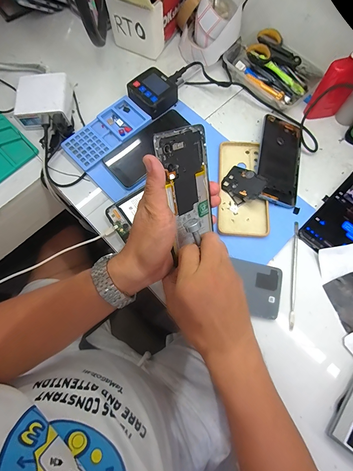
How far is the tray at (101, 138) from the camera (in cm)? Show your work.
Edges: (72, 159), (138, 107)
Actual size ≈ 14.8 cm
Size in the image = √((138 − 72)² + (159 − 107)²) = 84 px
Focal length ≈ 260 px
Depth = focal length × actual size / size in the image = 260 × 14.8 / 84 = 45.8 cm
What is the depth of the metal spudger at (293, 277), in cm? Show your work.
Edges: (295, 222), (291, 331)
Actual size ≈ 16.4 cm
Size in the image = √((295 − 291)² + (331 − 222)²) = 109 px
Depth = focal length × actual size / size in the image = 260 × 16.4 / 109 = 39.1 cm
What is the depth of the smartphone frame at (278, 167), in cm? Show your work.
Edges: (282, 119), (275, 203)
Actual size ≈ 14.2 cm
Size in the image = √((282 − 275)² + (203 − 119)²) = 84 px
Depth = focal length × actual size / size in the image = 260 × 14.2 / 84 = 44.0 cm
